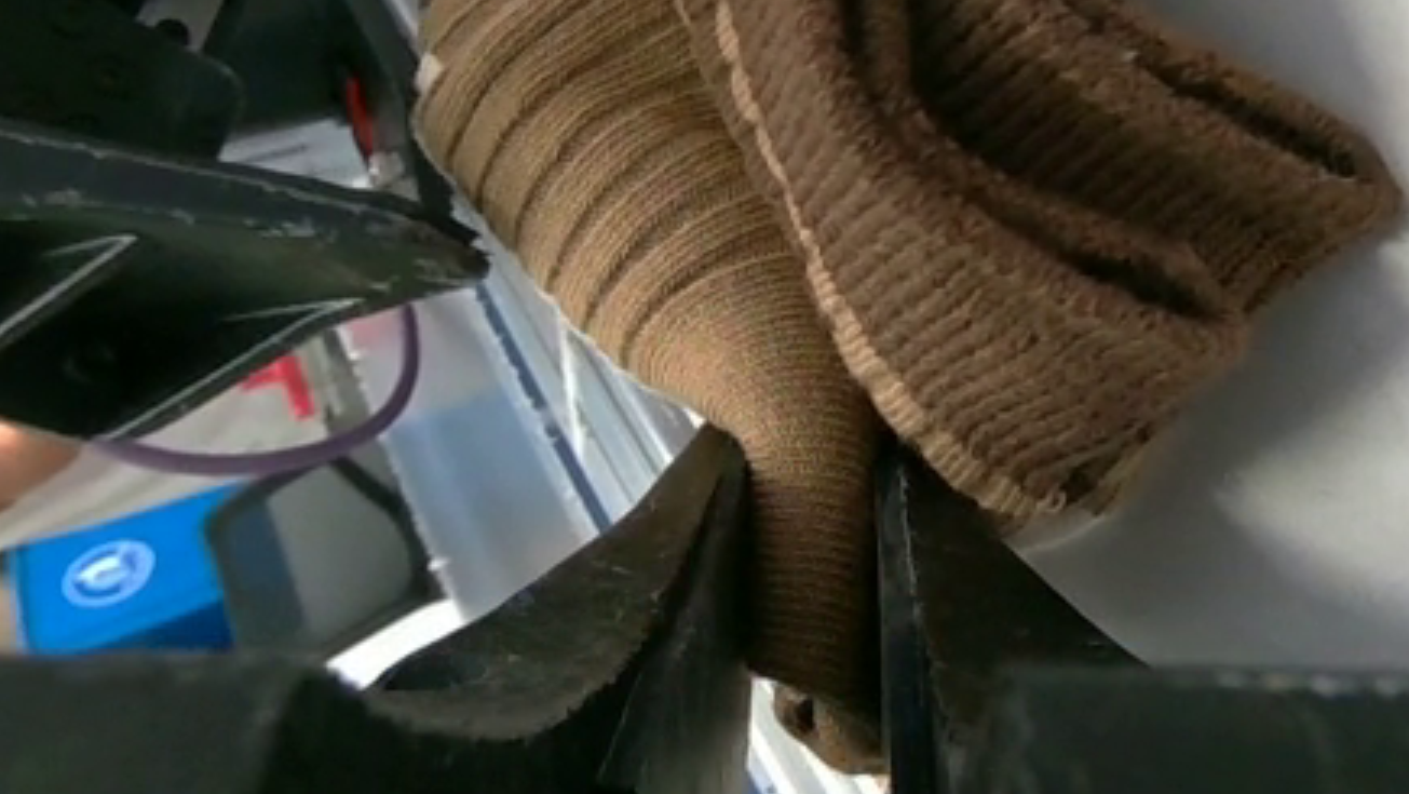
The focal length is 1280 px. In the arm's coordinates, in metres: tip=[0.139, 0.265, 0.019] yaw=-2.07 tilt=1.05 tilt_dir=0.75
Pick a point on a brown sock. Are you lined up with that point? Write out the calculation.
Brown sock: pixel (1064, 85)
Spot straight below the gripper: (934, 388)
Error right in the picture ≈ 0.037 m
Error up in the picture ≈ 0.059 m
Picture right, in the arm's axes = (cos(yaw), sin(yaw)) = (cos(-2.07), sin(-2.07)) = (-0.479, -0.878)
Picture up, in the arm's axes = (-sin(yaw), cos(yaw)) = (0.878, -0.479)
Move = error right × picture right + error up × picture up = 0.037 × (-0.479, -0.878) + 0.059 × (0.878, -0.479) = (0.034, -0.061) m
New position = tip + move = (0.139, 0.265) + (0.034, -0.061) = (0.173, 0.204) m
Distance to move = √(0.034² + (-0.061)²) = 0.070 m
Lined up (within 0.02 m)? 0.070 ≥ 0.02, so no
